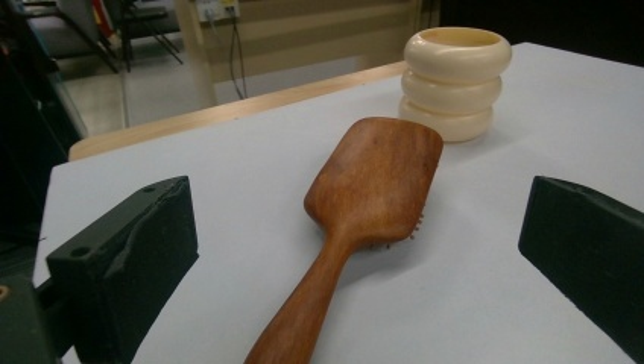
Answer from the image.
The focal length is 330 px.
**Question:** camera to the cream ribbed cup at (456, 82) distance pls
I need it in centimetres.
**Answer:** around 32 centimetres

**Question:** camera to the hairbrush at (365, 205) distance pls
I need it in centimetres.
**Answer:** around 22 centimetres

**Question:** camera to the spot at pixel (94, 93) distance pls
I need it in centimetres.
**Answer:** around 251 centimetres

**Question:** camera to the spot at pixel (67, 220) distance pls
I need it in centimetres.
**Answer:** around 28 centimetres

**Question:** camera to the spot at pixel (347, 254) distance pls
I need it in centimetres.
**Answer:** around 21 centimetres

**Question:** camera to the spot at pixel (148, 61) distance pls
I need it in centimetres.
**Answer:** around 305 centimetres

